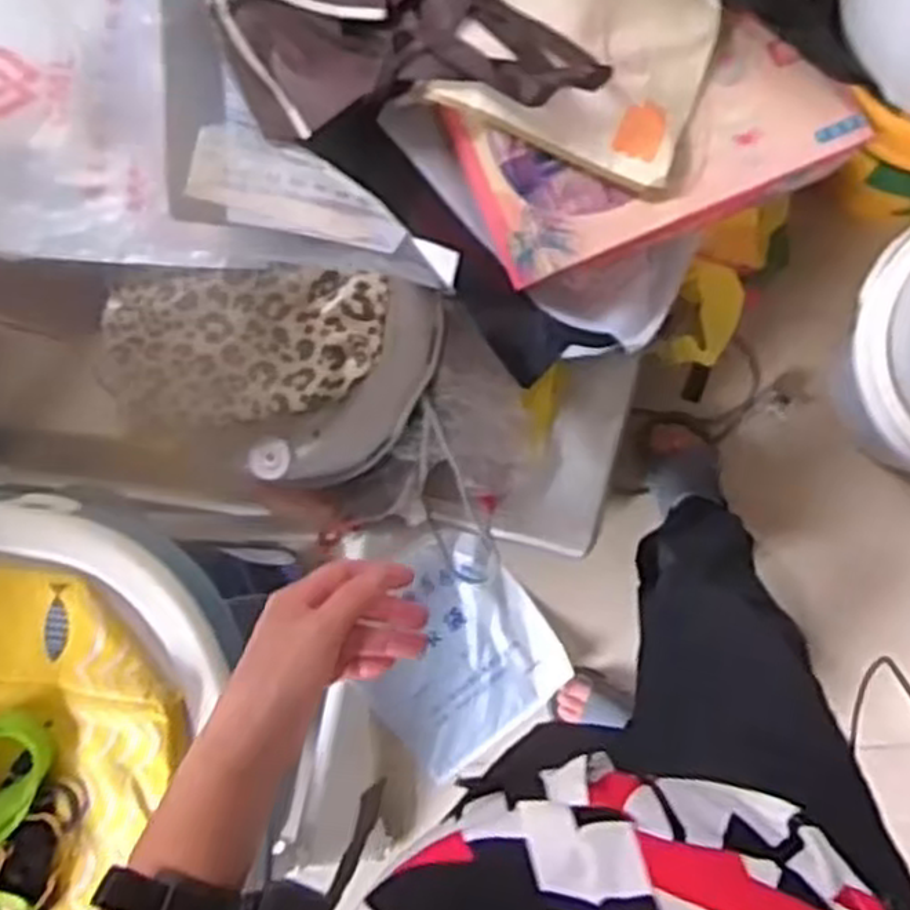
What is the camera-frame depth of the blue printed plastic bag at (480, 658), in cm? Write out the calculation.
Opposite edges: (452, 528), (452, 786)
Physical size parallel to the image plane: about 37.6 cm
Size in the image = 786 - 528 = 258 px
Focal length: about 990 px
Depth = focal length * physical size / size in the image = 990 * 37.6 / 258 = 144.3 cm
